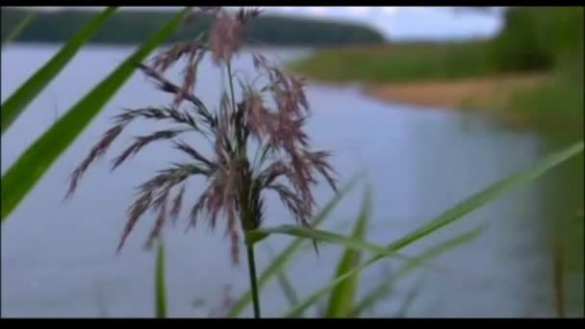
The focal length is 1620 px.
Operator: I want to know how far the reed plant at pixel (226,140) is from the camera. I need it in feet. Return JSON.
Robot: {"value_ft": 4.8}
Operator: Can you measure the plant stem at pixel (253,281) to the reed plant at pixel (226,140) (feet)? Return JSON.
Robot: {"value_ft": 0.5}
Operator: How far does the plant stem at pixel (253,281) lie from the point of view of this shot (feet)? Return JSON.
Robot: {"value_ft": 5.0}
